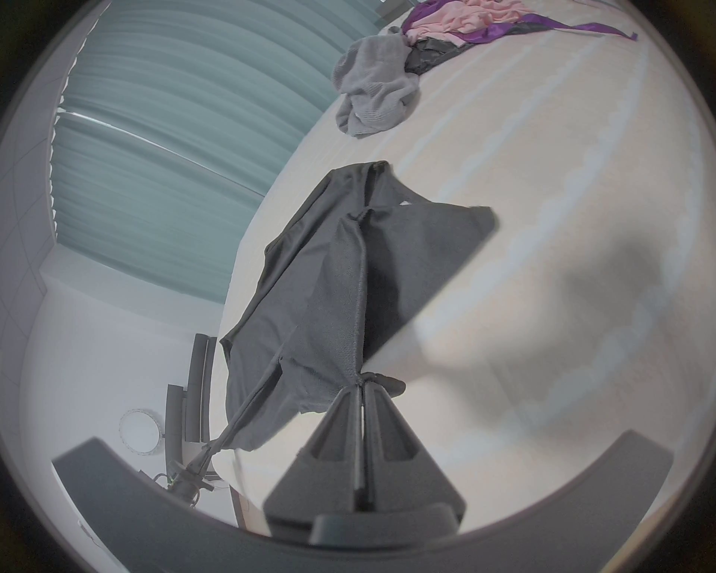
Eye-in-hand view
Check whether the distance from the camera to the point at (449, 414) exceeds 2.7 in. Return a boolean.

true

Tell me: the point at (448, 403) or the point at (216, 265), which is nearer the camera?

the point at (448, 403)

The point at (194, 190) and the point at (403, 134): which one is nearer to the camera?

the point at (403, 134)

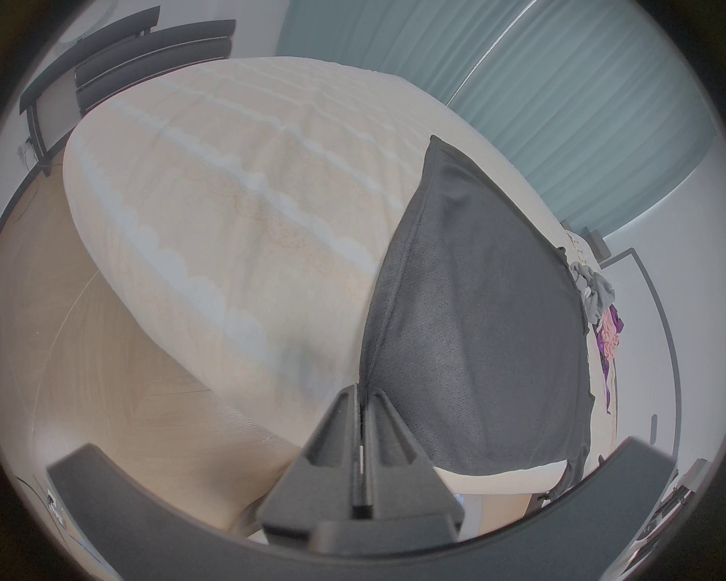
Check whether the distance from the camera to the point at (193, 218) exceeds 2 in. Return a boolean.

true

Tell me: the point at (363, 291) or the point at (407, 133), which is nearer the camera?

the point at (363, 291)

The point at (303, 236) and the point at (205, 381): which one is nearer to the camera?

the point at (205, 381)

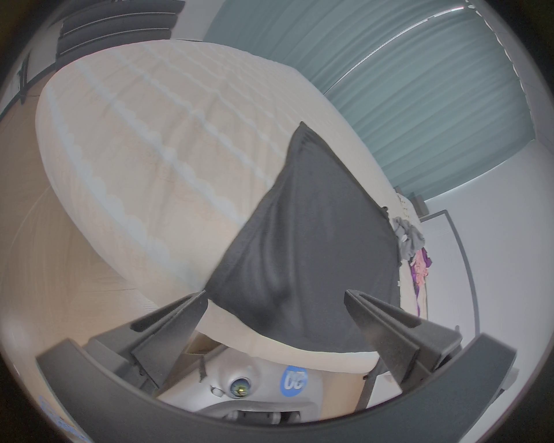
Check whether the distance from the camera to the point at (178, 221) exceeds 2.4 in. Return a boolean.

true

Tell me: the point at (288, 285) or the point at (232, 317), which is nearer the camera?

the point at (232, 317)

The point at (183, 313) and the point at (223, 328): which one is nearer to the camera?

the point at (183, 313)

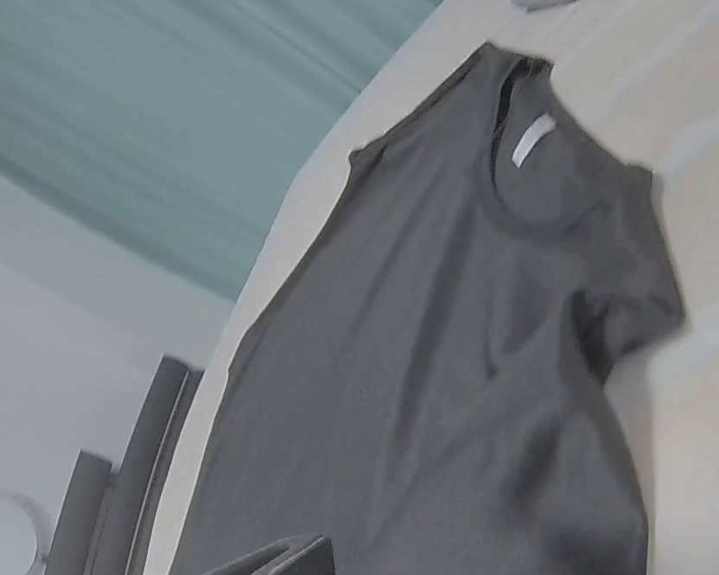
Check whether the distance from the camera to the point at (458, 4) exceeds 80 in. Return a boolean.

false

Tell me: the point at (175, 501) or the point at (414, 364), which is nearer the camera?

the point at (414, 364)

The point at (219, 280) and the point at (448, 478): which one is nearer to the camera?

the point at (448, 478)

